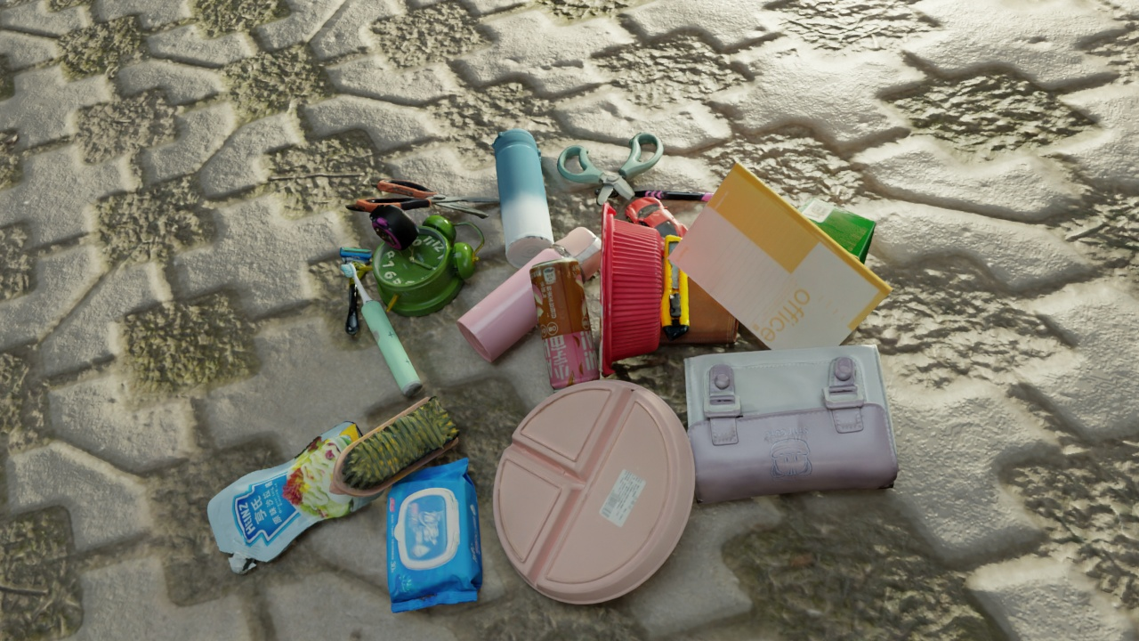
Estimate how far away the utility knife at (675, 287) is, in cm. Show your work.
Opposite edges: (675, 235), (675, 340)
Physical size parallel to the image plane ≈ 12.4 cm
Apparent size = 340 - 235 = 105 px
Focal length ≈ 820 px
Distance from the camera = focal length · physical size / apparent size = 820 · 12.4 / 105 = 96.8 cm
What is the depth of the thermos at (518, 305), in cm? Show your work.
Opposite edges: (470, 344), (600, 237)
Physical size parallel to the image plane ≈ 20.3 cm
Apparent size = √((600 - 470)² + (344 - 237)²) = 168 px
Distance from the camera = focal length · physical size / apparent size = 820 · 20.3 / 168 = 99.1 cm
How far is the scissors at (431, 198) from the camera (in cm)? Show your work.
Opposite edges: (364, 198), (497, 204)
Physical size parallel to the image plane ≈ 18.2 cm
Apparent size = √((497 - 364)² + (204 - 198)²) = 133 px
Distance from the camera = focal length · physical size / apparent size = 820 · 18.2 / 133 = 112.2 cm
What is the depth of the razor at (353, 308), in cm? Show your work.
Opposite edges: (354, 247), (354, 336)
Physical size parallel to the image plane ≈ 11.8 cm
Apparent size = 336 - 247 = 89 px
Distance from the camera = focal length · physical size / apparent size = 820 · 11.8 / 89 = 108.7 cm
